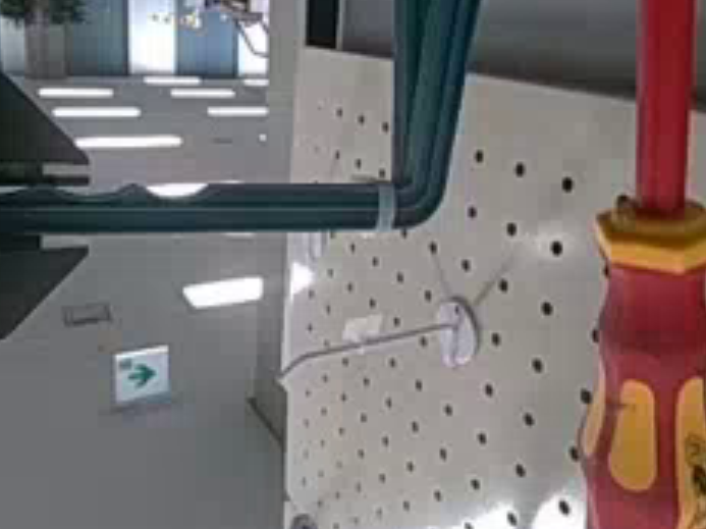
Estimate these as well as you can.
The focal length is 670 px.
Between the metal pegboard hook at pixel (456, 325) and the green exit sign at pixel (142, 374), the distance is 276 cm.
